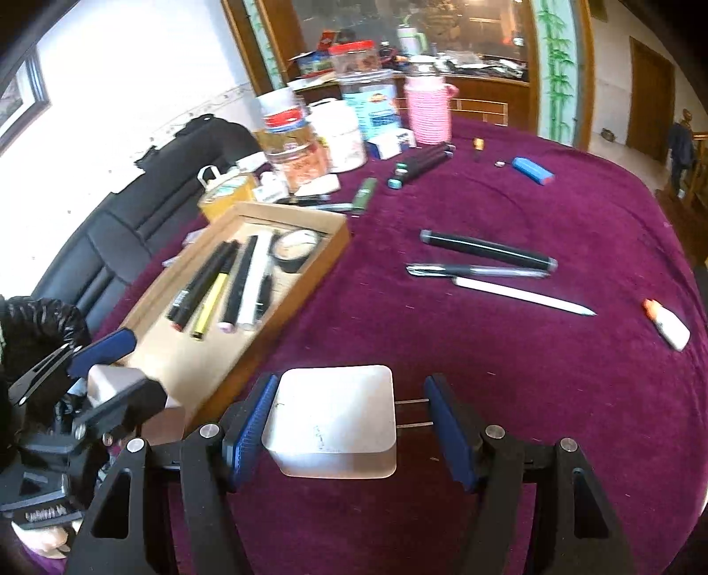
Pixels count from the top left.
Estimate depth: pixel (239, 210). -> Approximately 37.3 centimetres.
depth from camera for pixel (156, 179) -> Approximately 93.3 centimetres.
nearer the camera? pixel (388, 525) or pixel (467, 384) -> Pixel (388, 525).
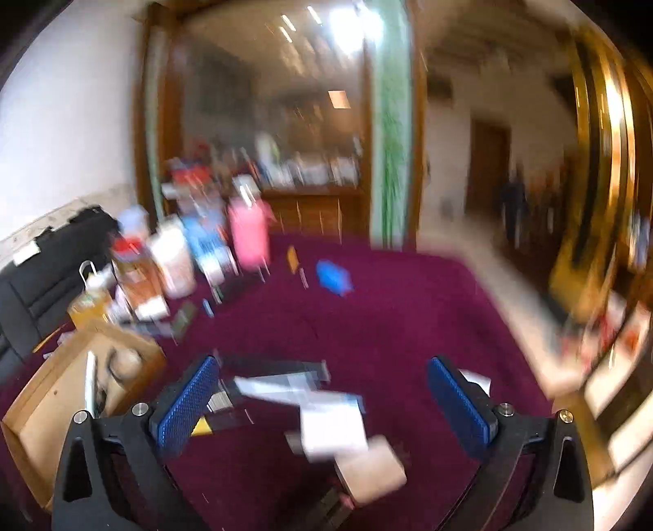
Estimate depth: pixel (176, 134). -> Approximately 122.5 centimetres.
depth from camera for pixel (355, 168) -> Approximately 114.1 centimetres.
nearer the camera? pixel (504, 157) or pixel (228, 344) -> Pixel (228, 344).
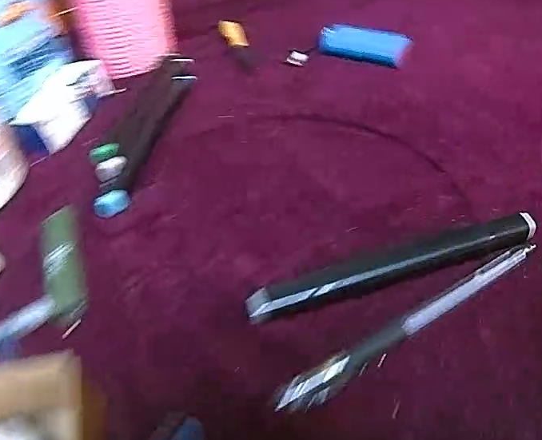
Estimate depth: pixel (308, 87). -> Approximately 37.2 centimetres.
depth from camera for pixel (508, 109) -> Approximately 32.3 centimetres.
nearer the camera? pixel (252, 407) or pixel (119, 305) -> Pixel (252, 407).
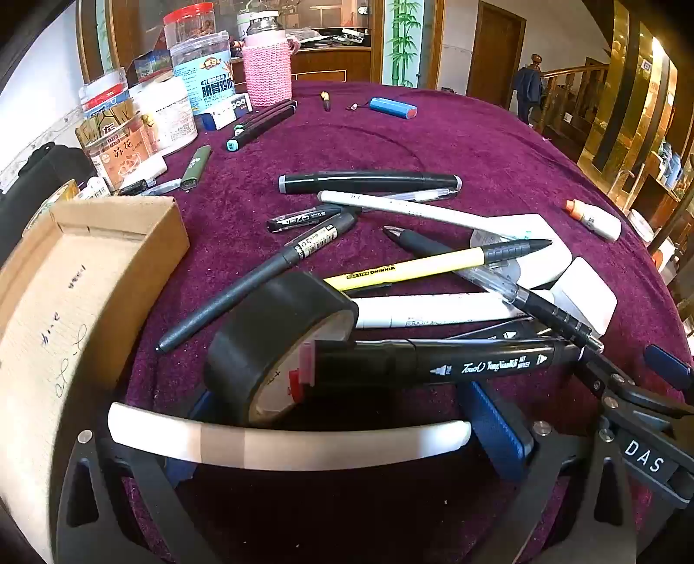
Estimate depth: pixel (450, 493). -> Approximately 8.1 centimetres.
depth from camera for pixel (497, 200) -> Approximately 19.9 centimetres.
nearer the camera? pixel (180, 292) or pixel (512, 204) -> Pixel (180, 292).
